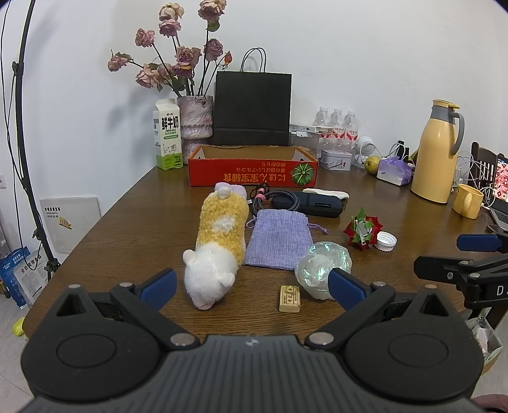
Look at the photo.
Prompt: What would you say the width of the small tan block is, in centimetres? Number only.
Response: 2.2

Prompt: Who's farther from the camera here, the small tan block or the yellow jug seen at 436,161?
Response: yellow jug

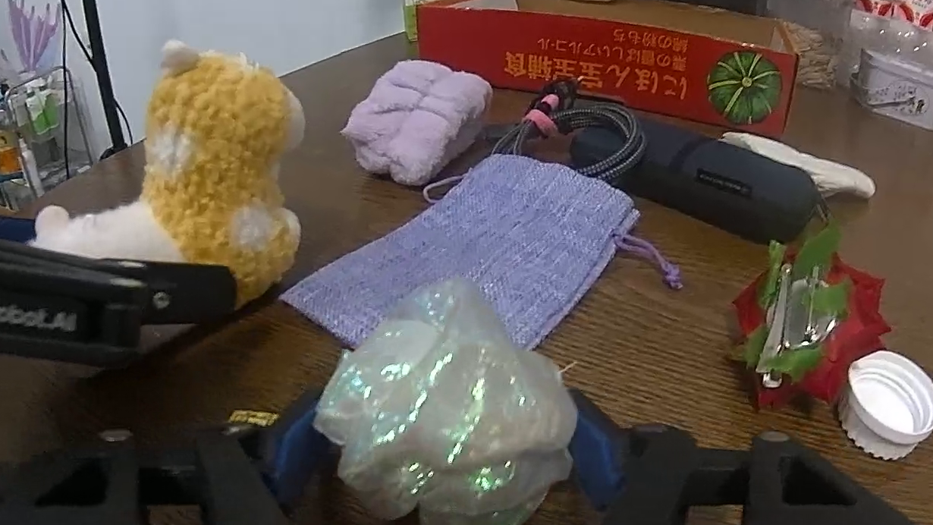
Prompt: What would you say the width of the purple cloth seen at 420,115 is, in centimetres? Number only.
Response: 6.9

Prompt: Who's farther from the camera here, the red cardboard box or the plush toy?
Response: red cardboard box

